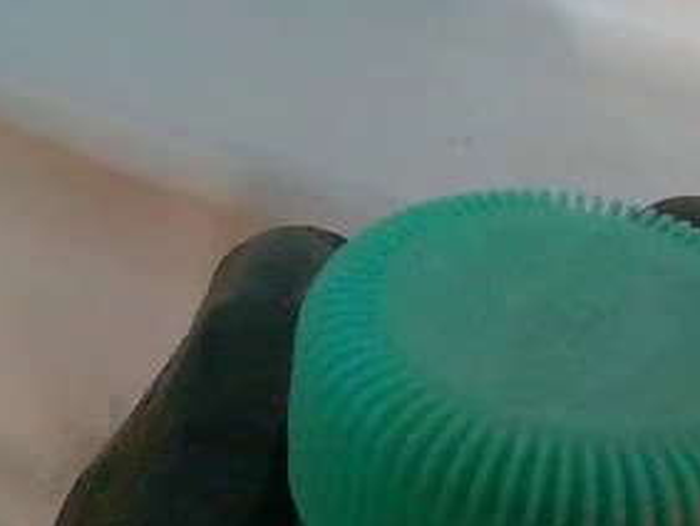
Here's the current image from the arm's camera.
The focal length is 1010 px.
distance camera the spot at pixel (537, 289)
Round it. around 0.07 m
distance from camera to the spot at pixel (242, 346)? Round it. around 0.07 m
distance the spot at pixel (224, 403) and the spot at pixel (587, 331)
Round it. around 0.02 m
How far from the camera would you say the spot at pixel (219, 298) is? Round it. around 0.07 m
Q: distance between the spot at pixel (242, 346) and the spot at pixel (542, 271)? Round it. around 0.02 m
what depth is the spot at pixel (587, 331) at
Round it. around 0.06 m
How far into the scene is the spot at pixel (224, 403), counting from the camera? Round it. around 0.07 m
